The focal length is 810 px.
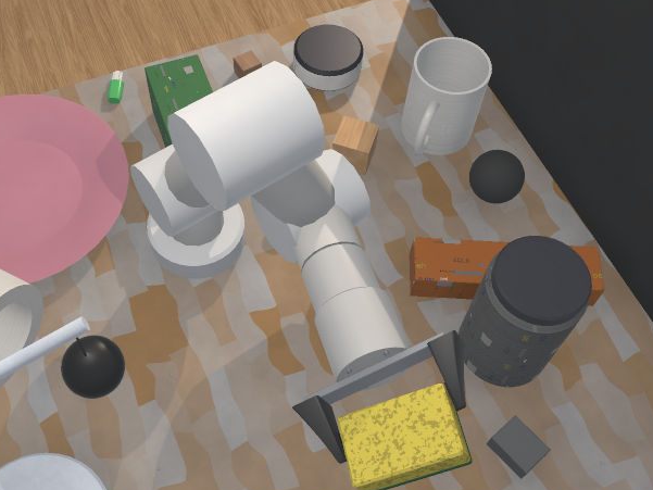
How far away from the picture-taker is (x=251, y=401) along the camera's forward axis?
787mm

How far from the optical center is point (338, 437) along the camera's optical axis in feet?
2.16

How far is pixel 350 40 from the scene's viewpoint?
0.99 metres

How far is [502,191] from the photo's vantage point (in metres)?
0.88

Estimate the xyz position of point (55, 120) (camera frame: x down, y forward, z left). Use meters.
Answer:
(-0.147, 0.934, 0.317)

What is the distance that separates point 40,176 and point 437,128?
0.45m

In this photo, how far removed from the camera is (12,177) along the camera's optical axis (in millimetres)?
901

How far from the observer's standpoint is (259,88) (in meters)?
0.56

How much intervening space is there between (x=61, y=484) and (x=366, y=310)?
12.66 inches

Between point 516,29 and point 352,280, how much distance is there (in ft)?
1.30

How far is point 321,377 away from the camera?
2.638 ft

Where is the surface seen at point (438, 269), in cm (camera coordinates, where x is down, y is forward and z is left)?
(2.5, 83.2, -11.3)

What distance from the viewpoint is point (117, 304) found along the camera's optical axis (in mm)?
832

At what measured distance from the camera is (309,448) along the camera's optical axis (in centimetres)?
76.7

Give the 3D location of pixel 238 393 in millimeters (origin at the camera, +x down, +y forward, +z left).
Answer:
(146, 790, 86)

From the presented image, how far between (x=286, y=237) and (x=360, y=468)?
0.742 ft
